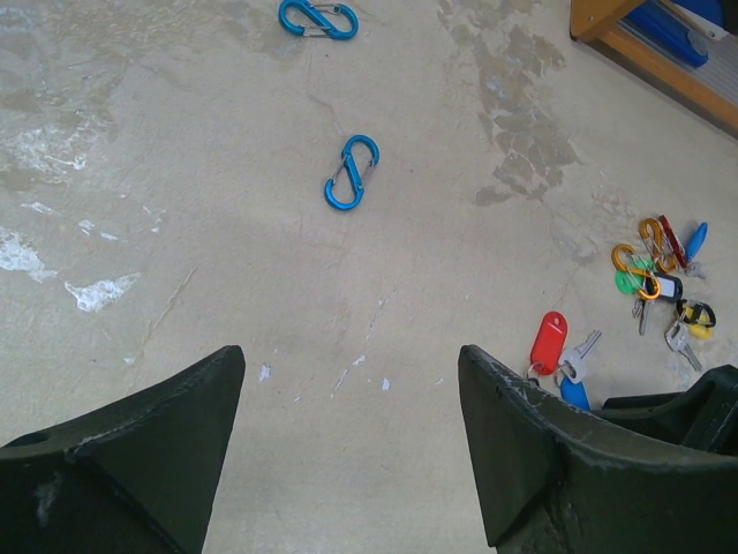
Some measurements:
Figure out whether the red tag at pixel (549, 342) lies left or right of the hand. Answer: right
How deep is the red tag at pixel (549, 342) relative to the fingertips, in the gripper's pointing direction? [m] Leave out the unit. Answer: 0.099
